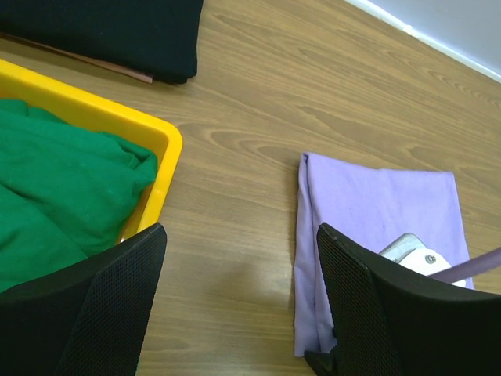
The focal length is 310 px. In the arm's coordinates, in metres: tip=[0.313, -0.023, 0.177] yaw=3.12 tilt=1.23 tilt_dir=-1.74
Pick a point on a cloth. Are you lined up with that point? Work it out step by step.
Cloth: pixel (373, 205)
Going straight down, the gripper lands at: (182, 262)
Offset right in the picture ≈ 0.231 m
Offset up in the picture ≈ 0.075 m
Picture right, in the arm's axes = (cos(yaw), sin(yaw)) = (cos(3.12), sin(3.12)) = (-1.000, 0.022)
Picture up, in the arm's axes = (-sin(yaw), cos(yaw)) = (-0.022, -1.000)
Move = offset right × picture right + offset up × picture up = 0.231 × (-1.000, 0.022) + 0.075 × (-0.022, -1.000) = (-0.233, -0.070) m
New position = tip + move = (0.313, -0.023) + (-0.233, -0.070) = (0.080, -0.093) m
Length of the move = √((-0.233)² + (-0.070)²) = 0.243 m
Lined up (within 0.02 m)? 0.243 ≥ 0.02, so no
